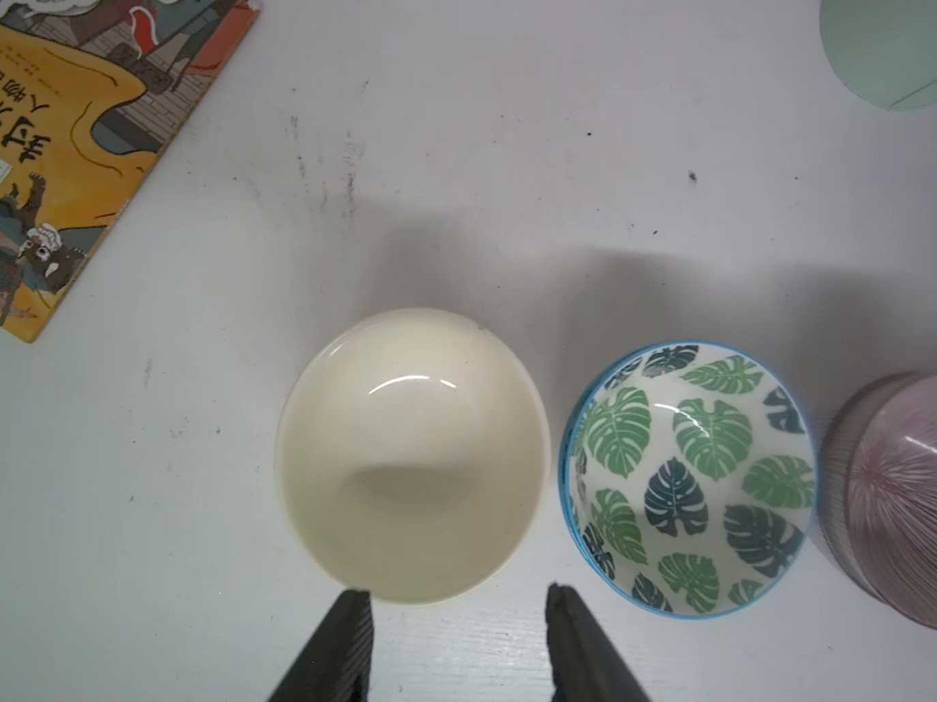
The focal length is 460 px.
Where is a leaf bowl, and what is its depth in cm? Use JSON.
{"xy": [689, 481], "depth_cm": 25.8}
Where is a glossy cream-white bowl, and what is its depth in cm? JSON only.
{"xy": [412, 427], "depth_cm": 24.0}
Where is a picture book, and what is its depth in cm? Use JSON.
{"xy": [16, 72], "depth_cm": 25.9}
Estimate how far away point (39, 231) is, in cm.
26.2
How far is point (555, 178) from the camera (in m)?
0.285
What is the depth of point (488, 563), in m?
0.190
